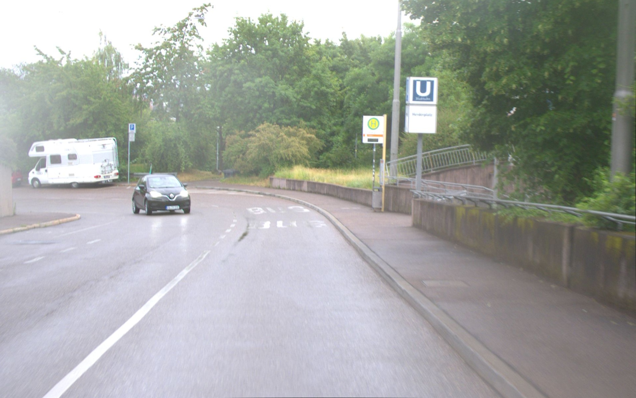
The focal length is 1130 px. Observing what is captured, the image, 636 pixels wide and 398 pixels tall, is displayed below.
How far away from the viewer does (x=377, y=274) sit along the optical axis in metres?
17.6

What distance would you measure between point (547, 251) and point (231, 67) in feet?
180

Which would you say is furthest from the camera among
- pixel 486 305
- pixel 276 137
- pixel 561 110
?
pixel 276 137

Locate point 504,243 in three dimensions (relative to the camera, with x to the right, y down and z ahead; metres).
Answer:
(3.08, 0.78, 18.49)

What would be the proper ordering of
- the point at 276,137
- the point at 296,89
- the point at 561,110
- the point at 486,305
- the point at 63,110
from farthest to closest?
the point at 63,110
the point at 296,89
the point at 276,137
the point at 561,110
the point at 486,305

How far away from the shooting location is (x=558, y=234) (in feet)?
48.3

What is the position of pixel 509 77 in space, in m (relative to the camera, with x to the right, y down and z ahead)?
(3.06, -1.84, 17.94)

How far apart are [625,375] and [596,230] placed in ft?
16.2

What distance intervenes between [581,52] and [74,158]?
5614 cm

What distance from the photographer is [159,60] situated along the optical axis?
7826 cm

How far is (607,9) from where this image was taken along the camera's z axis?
690 inches

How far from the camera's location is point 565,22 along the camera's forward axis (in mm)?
17641

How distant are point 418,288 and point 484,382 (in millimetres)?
5957

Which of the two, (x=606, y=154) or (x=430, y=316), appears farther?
(x=606, y=154)

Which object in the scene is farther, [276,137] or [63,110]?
[63,110]

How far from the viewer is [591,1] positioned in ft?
55.9

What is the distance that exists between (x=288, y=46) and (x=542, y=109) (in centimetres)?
5063

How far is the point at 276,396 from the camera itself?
7.98 metres

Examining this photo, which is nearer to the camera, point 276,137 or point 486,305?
point 486,305

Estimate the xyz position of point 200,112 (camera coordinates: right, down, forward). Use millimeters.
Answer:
(-7677, -5426, 75364)

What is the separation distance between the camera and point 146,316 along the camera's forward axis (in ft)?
40.6

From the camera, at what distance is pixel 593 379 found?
8155 millimetres

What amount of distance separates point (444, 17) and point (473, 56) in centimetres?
249
